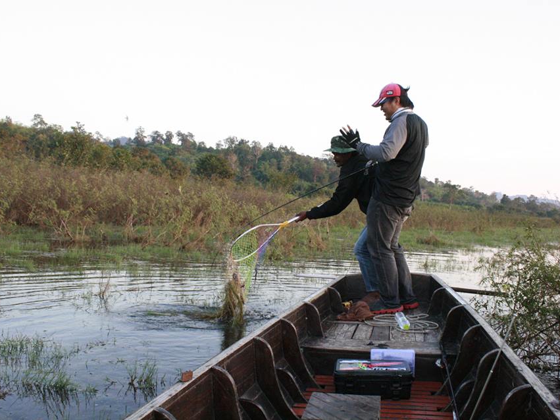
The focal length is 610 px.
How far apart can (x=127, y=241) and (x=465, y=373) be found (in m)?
11.7

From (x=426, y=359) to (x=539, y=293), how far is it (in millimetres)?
1901

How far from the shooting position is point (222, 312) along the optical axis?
7.82 m

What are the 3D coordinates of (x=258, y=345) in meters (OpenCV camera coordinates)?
(-0.14, 0.89, 4.01)

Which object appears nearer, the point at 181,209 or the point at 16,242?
the point at 16,242

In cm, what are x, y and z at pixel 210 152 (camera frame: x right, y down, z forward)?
(-725, -604, 6425)

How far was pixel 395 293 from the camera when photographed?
5.94m

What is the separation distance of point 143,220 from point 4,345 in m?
11.4

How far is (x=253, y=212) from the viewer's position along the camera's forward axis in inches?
665

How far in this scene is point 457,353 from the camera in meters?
4.70

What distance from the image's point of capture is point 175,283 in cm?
1016

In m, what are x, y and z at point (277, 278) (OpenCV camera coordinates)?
(-0.05, 1.27, 11.42)

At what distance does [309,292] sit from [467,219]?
20.1m

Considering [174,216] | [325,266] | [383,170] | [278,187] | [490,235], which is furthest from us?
[278,187]

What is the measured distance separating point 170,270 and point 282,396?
7.92 m

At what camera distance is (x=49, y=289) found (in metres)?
9.08

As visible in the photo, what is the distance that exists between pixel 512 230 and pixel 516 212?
1731cm

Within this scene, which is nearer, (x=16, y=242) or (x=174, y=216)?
(x=16, y=242)

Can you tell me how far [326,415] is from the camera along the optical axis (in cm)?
330

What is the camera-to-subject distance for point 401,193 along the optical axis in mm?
5585

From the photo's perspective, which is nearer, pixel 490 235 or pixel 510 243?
pixel 510 243

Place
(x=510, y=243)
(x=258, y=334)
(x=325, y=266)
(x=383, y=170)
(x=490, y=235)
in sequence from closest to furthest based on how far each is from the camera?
(x=258, y=334) → (x=383, y=170) → (x=325, y=266) → (x=510, y=243) → (x=490, y=235)

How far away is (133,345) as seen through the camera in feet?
21.7
